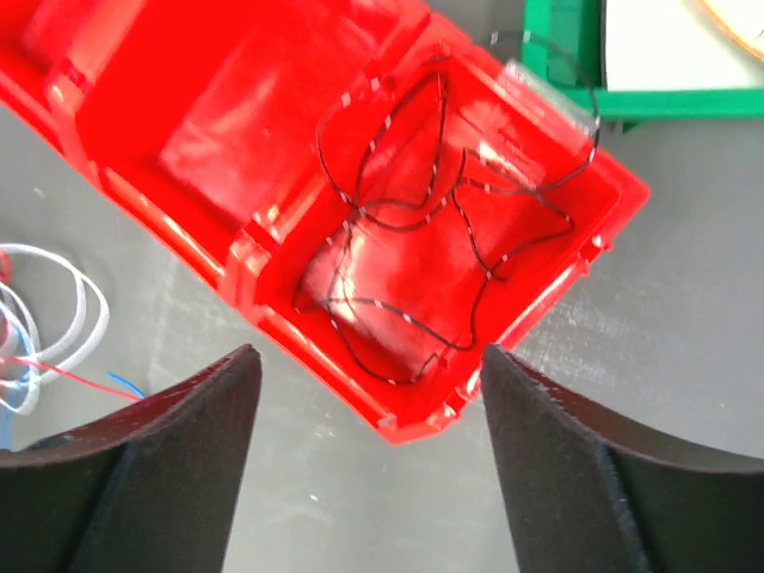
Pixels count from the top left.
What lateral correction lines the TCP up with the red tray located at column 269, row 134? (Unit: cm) Left 6.5cm.
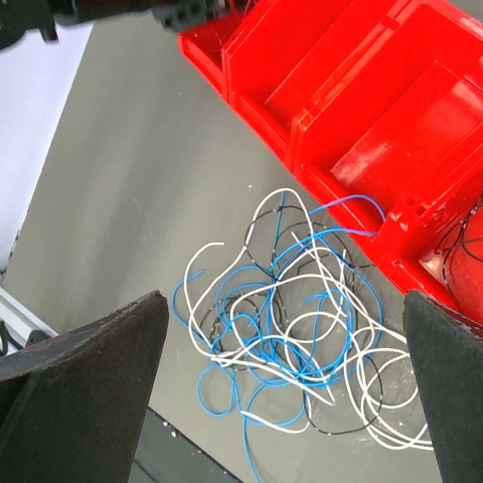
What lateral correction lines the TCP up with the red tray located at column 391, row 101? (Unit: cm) Right 9.6cm.
